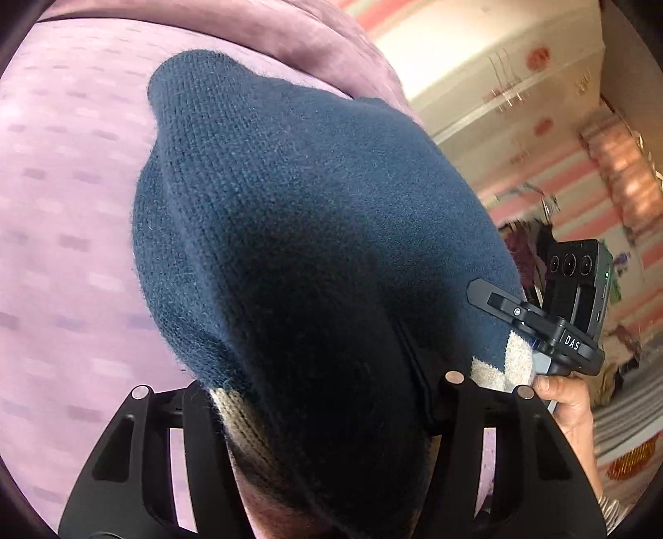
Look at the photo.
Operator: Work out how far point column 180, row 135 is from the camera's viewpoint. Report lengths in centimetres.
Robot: The camera is 8 centimetres from point column 180, row 135.
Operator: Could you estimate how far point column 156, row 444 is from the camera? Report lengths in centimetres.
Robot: It's 5 centimetres away.
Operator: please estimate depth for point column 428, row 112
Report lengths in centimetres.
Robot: Point column 428, row 112 sits about 103 centimetres away.
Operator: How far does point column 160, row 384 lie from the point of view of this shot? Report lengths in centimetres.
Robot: That's 10 centimetres.
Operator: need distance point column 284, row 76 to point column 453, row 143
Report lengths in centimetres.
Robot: The distance is about 127 centimetres.
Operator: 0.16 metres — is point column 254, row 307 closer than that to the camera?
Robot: Yep
